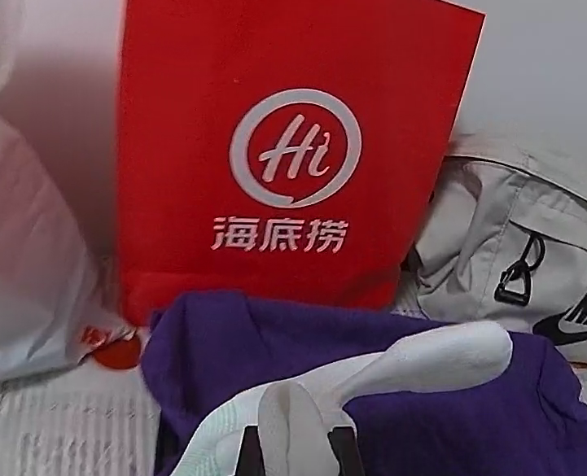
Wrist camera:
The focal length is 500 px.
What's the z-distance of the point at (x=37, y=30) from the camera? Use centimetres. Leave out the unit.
33.3
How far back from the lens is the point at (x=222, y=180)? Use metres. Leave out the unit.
0.323
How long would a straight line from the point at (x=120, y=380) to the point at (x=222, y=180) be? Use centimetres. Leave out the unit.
15.6
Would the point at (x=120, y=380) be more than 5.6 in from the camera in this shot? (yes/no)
yes
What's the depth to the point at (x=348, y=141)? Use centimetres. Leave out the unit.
32.7
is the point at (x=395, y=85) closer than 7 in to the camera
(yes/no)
no
